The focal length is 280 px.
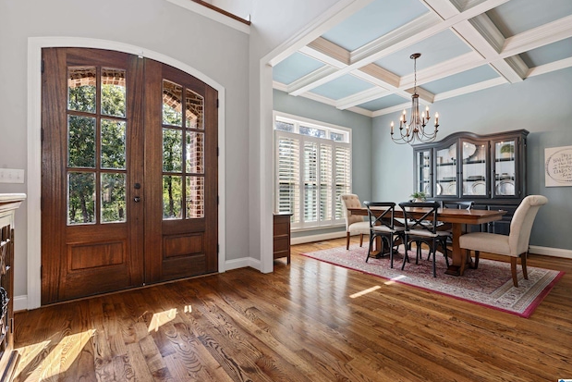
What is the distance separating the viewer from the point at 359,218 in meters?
5.06

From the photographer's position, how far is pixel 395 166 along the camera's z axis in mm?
6323

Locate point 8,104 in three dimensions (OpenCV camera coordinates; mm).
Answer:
(-2307, -723, 2303)

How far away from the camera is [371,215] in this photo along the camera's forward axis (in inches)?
161

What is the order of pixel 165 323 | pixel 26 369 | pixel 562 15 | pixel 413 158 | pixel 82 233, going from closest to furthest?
pixel 26 369 < pixel 165 323 < pixel 82 233 < pixel 562 15 < pixel 413 158

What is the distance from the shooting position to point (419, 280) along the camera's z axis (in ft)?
10.2

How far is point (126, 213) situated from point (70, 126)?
0.93 metres

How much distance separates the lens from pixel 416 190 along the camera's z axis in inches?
221

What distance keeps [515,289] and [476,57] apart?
10.6 ft

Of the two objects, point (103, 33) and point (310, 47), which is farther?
point (310, 47)

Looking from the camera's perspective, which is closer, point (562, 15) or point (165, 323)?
point (165, 323)

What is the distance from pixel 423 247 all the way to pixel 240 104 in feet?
13.5

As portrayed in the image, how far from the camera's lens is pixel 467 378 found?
1.48 metres

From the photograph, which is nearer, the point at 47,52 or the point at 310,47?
the point at 47,52

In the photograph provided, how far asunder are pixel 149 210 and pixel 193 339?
154cm

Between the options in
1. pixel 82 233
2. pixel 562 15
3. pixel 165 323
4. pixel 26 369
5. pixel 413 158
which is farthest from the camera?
pixel 413 158

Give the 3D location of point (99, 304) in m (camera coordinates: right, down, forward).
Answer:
(-1.65, 1.01, 2.45)

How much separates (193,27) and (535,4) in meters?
3.76

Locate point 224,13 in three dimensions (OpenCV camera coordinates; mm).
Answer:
(-769, -2206, 3435)

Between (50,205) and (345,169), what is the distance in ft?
16.7

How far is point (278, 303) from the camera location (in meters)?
2.48

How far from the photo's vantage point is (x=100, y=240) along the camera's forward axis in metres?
2.65

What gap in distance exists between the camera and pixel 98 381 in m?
1.46
